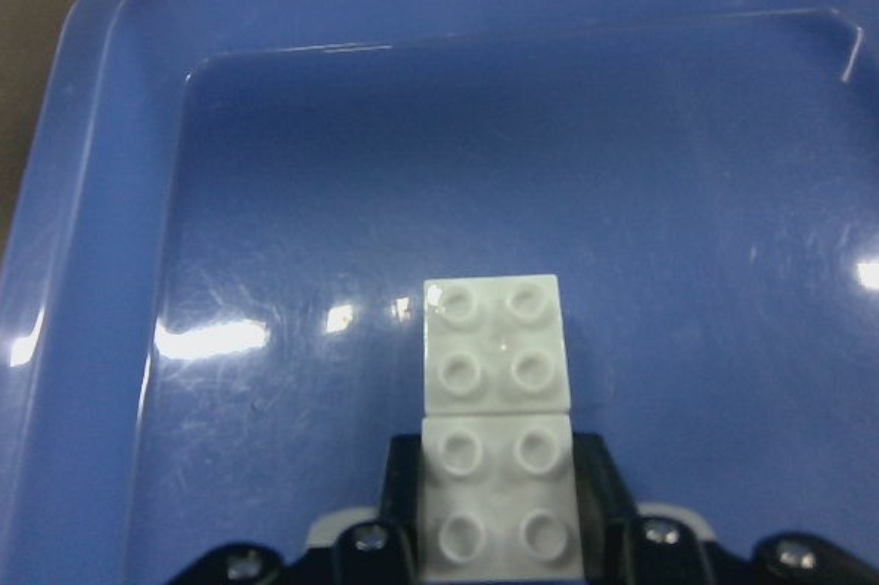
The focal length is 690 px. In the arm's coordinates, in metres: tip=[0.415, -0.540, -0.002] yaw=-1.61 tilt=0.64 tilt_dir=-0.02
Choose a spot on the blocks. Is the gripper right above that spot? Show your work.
Blocks: pixel (494, 436)
Going straight down, the gripper lands at: (495, 478)
Offset right in the picture ≈ -0.001 m
Offset up in the picture ≈ 0.004 m
Picture right, in the arm's axes = (cos(yaw), sin(yaw)) = (cos(-1.61), sin(-1.61)) = (-0.039, -0.999)
Picture up, in the arm's axes = (-sin(yaw), cos(yaw)) = (0.999, -0.039)
Move = offset right * picture right + offset up * picture up = -0.001 * (-0.039, -0.999) + 0.004 * (0.999, -0.039) = (0.004, 0.001) m
Goal = tip + move = (0.415, -0.540) + (0.004, 0.001) = (0.419, -0.539) m
Length of the move = sqrt(0.004^2 + 0.001^2) = 0.004 m
Lined up (within 0.02 m)? 0.004 < 0.02, so yes
